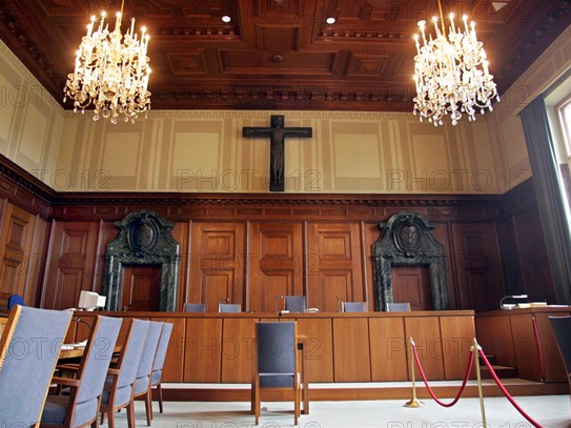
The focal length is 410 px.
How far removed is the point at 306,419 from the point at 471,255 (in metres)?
5.83

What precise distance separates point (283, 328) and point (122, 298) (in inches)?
198

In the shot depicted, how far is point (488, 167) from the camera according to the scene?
8789mm

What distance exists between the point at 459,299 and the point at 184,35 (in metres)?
7.14

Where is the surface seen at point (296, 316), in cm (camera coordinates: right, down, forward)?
(14, 136, 544)

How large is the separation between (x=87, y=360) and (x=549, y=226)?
22.9ft

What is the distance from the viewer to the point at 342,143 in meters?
8.92

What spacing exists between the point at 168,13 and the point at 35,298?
18.9ft

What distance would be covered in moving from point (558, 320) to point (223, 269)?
18.6 ft

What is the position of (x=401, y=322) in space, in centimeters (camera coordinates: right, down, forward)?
(154, 144, 545)

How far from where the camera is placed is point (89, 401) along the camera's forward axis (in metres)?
2.40

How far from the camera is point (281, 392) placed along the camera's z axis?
4.73 m

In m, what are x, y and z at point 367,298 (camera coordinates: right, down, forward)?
(1.59, 1.63, 7.94)

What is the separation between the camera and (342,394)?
15.7 feet

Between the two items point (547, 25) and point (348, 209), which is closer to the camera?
point (547, 25)

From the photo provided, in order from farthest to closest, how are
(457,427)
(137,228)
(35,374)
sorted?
(137,228) → (457,427) → (35,374)

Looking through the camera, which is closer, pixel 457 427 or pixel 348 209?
pixel 457 427

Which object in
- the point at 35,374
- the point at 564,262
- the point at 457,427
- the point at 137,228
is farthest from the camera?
the point at 137,228

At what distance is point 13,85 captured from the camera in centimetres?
702

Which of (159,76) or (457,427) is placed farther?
(159,76)

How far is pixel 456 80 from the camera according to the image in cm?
504

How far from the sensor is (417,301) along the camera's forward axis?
8069 mm

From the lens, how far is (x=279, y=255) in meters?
8.19
